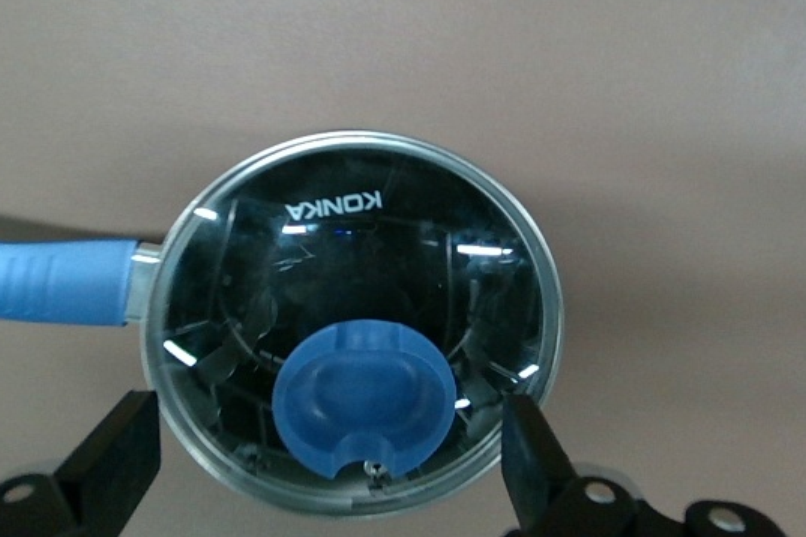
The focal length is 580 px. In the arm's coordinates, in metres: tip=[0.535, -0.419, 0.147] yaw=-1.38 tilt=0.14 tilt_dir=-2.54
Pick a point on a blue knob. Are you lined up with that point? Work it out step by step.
Blue knob: pixel (365, 395)
Going straight down, the gripper lands at: (333, 363)
Offset right in the picture ≈ 0.010 m
Offset up in the picture ≈ -0.012 m
Picture right, in the arm's axes = (cos(yaw), sin(yaw)) = (cos(-1.38), sin(-1.38)) = (0.190, -0.982)
Picture up, in the arm's axes = (-sin(yaw), cos(yaw)) = (0.982, 0.190)
Move = offset right × picture right + offset up × picture up = 0.010 × (0.190, -0.982) + (-0.012) × (0.982, 0.190) = (-0.010, -0.012) m
Target = tip + move = (0.535, -0.419) + (-0.010, -0.012) = (0.525, -0.431) m
Length of the move = √((-0.010)² + (-0.012)²) = 0.016 m
Lined up (within 0.02 m)? 0.016 < 0.02, so yes
